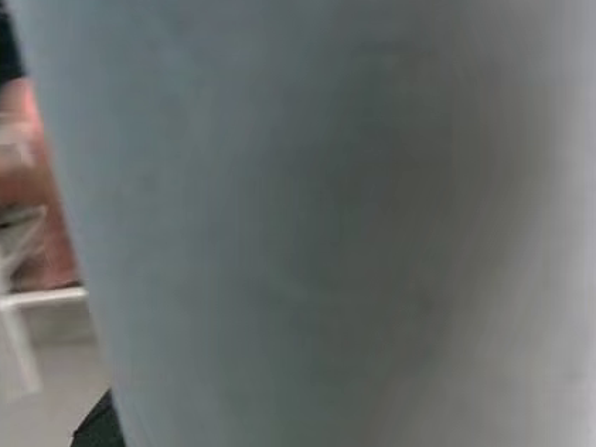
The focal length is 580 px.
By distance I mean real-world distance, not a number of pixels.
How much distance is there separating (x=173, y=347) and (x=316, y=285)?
15mm

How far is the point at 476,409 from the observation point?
0.052 metres

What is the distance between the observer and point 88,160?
4.9 centimetres

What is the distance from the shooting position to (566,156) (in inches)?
1.78

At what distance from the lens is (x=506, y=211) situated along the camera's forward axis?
0.045 m

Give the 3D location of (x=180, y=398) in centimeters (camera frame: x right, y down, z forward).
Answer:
(-1.1, 1.7, 5.4)

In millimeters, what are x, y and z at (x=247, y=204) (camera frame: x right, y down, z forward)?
(-4, -1, 44)

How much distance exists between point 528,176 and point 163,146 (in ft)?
0.092

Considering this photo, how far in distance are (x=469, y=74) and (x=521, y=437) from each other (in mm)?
35

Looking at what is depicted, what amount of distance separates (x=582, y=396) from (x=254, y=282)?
0.035 metres

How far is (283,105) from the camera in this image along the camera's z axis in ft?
0.137

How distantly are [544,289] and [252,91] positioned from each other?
2.9cm

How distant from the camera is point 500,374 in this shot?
50 millimetres

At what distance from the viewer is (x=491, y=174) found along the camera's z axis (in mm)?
44

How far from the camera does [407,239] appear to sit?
4.4 cm

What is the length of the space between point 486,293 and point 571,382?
1.6cm

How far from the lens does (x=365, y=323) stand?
47mm

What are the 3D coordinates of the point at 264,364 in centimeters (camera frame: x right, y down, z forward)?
(-0.3, 1.2, 4.9)
